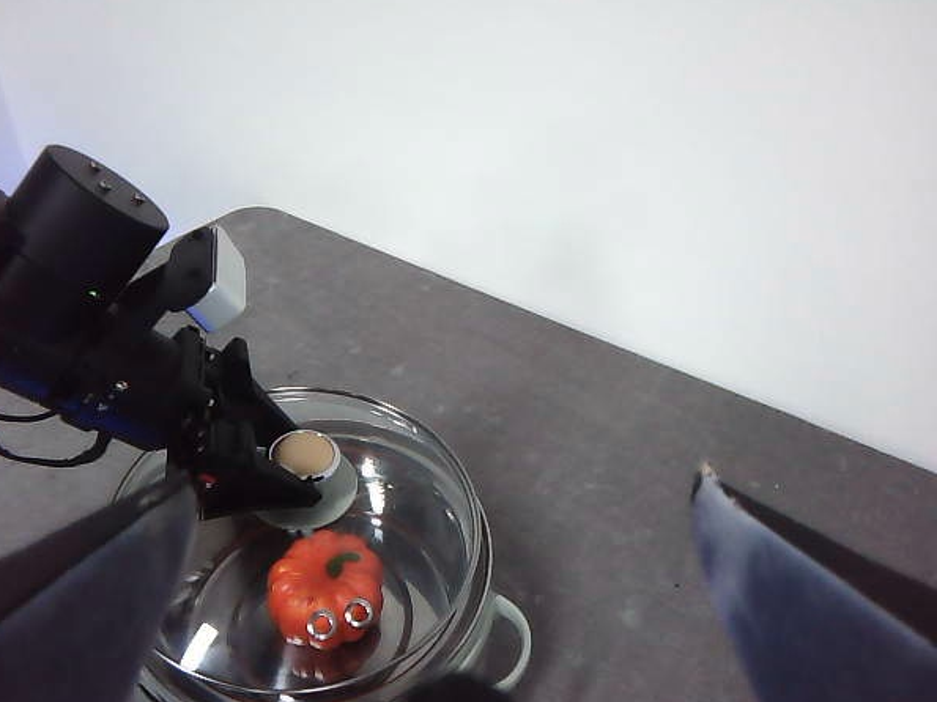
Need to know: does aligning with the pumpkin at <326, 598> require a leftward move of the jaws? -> Yes
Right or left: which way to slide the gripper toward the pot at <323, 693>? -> It's left for the pot at <323, 693>.
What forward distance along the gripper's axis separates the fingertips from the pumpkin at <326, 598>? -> 27.7 centimetres ahead.
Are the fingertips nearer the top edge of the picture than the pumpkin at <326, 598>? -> Yes.
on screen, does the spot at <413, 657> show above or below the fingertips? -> In the 2D image, the spot at <413, 657> is below the fingertips.
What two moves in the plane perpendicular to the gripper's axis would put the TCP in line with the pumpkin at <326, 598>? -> Shift 8.0 centimetres to the left and 25.9 centimetres down.
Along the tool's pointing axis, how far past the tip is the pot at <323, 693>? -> Approximately 18.9 centimetres.
